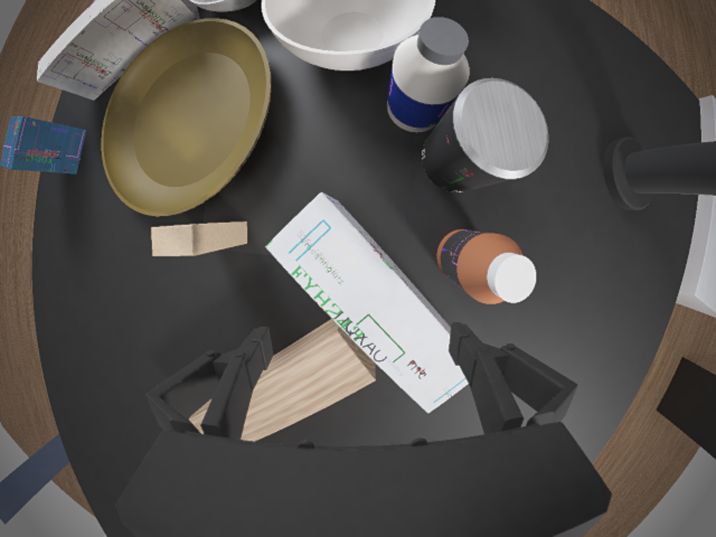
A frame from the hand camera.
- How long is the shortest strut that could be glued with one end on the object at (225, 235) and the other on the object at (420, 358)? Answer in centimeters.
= 6
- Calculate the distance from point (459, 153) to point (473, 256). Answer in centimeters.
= 7
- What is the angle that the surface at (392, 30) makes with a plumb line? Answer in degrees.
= 49
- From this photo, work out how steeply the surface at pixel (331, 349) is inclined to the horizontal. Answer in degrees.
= 0
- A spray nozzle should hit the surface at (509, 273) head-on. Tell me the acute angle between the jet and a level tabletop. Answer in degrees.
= 90
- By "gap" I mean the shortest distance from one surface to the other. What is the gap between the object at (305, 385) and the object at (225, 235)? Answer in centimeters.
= 11
